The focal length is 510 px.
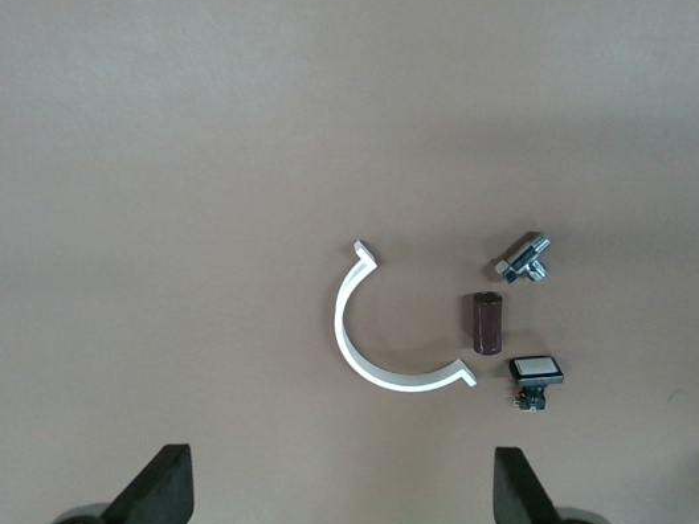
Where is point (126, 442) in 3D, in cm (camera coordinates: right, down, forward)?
(-25.9, 21.0, 59.8)

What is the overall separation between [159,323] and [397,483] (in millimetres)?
337

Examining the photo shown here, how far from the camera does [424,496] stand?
0.619 m

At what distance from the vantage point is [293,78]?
0.474 m

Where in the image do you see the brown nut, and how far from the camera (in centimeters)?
(486, 323), 52.1 centimeters

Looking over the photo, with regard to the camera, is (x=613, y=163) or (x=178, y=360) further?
(x=178, y=360)

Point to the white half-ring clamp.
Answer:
(363, 361)

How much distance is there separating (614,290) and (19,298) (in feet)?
2.052

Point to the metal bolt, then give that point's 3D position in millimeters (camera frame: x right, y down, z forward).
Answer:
[527,260], at (177, -2, 503)

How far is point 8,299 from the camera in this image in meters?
0.544

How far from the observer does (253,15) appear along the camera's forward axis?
1.505 feet

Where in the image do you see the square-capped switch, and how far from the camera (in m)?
(535, 377), 0.532 m

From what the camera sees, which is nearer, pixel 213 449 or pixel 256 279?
pixel 256 279

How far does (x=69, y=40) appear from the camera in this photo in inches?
18.40

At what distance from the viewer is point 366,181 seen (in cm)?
50.1

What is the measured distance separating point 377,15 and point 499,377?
1.286ft

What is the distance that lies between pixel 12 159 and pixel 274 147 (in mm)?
247

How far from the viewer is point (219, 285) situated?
0.536 m

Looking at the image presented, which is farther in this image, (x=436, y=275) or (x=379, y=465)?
(x=379, y=465)

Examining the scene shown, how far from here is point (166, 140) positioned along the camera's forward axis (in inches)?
19.38

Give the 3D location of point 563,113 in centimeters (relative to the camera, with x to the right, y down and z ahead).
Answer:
(20.2, -14.0, 47.8)
